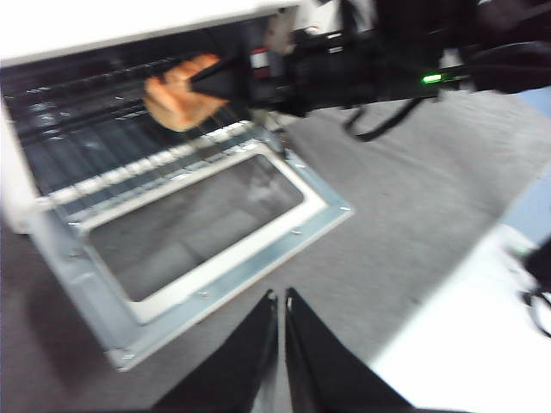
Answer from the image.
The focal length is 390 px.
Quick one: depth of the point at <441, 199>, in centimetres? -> 57.8 cm
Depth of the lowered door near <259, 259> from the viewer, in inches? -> 15.2 in
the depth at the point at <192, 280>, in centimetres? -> 35.3 cm
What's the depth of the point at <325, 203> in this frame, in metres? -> 0.465 m
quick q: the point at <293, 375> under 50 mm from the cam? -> no
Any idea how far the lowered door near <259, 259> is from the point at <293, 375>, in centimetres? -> 29.4 cm
